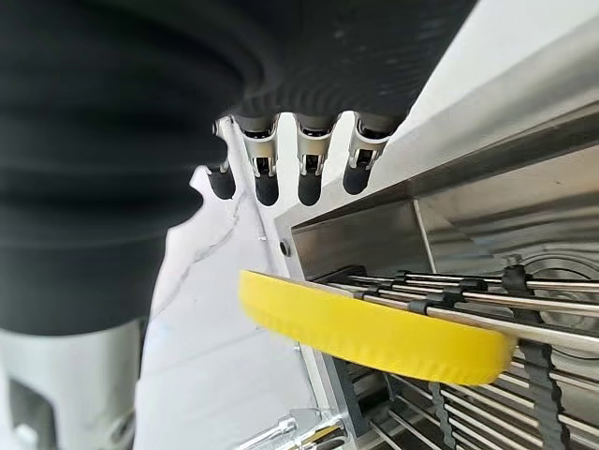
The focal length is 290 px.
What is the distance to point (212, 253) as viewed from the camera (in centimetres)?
52.0

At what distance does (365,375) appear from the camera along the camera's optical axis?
0.421 meters

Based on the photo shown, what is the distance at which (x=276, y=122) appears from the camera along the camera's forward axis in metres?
0.123

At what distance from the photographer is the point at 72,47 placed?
0.128 ft

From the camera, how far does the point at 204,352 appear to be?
1.691ft

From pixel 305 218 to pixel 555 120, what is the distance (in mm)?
244

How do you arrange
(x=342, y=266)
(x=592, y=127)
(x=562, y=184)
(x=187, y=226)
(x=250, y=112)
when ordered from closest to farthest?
(x=250, y=112), (x=592, y=127), (x=562, y=184), (x=342, y=266), (x=187, y=226)

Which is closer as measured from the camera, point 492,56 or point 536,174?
point 492,56

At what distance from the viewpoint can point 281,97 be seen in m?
0.080

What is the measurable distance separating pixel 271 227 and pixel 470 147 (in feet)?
1.385

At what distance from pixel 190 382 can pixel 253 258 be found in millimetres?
235

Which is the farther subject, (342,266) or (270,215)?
(270,215)

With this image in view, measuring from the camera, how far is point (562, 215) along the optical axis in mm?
231

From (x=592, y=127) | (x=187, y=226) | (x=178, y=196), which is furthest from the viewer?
(x=187, y=226)

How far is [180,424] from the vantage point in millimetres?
503

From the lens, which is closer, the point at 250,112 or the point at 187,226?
the point at 250,112

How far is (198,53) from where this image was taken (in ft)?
0.162

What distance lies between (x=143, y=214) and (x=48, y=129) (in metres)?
0.020

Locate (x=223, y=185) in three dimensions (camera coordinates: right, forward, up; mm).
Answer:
(-35, 165, 31)

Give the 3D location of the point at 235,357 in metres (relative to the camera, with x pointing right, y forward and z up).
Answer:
(-0.090, 0.532, -0.208)

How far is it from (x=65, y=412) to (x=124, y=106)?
0.060 m

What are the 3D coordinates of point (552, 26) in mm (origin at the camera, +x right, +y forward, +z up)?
(95, 103, 77)

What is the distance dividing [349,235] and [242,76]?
1.052 ft
